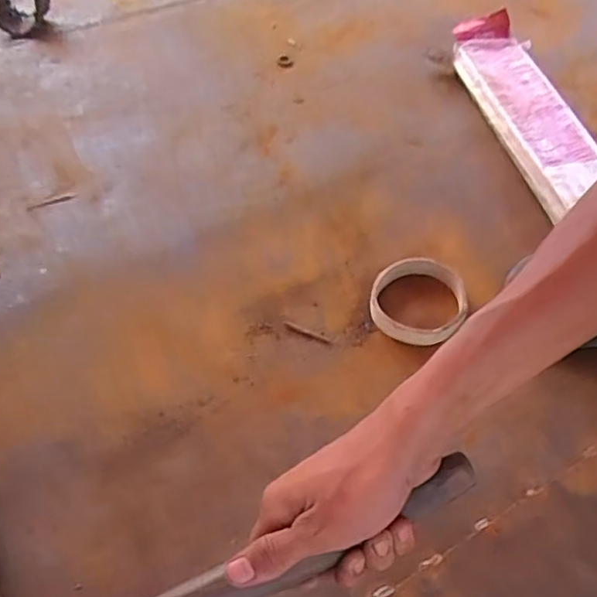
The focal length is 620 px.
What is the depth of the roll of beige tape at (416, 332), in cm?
57.3
